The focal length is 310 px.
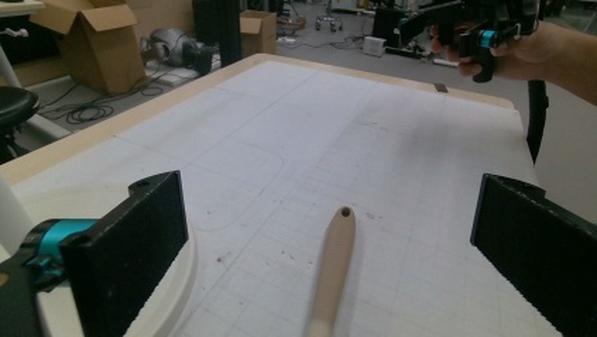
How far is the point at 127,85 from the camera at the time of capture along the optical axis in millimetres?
2066

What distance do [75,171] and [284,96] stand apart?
0.324 m

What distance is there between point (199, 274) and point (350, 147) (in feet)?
0.815

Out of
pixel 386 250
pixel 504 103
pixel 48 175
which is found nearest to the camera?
pixel 386 250

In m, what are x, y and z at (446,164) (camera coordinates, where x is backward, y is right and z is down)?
(-0.384, 0.186, -0.005)

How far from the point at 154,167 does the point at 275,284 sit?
207 millimetres

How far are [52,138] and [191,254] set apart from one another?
1.685 meters

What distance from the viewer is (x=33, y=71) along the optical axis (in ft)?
6.729

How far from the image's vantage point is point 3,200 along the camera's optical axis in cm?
18.4

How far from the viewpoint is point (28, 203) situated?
0.276 meters

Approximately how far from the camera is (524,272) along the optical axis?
0.242 ft

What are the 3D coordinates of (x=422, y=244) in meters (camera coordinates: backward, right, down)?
(-0.275, 0.112, 0.069)

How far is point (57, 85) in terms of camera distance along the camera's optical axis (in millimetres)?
2103

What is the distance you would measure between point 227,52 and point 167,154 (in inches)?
48.04

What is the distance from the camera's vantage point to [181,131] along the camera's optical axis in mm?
418

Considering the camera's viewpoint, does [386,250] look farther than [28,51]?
No

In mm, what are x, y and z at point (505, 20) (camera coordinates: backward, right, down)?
(-301, 206, -147)

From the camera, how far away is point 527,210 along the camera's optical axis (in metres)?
0.072

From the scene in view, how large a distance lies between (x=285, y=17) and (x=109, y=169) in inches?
145.68

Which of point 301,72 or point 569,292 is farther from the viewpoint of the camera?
point 301,72

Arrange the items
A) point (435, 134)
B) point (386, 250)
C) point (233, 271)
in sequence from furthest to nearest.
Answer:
point (435, 134), point (386, 250), point (233, 271)

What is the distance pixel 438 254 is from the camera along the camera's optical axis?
0.873 ft

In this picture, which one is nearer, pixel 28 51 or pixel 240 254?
pixel 240 254
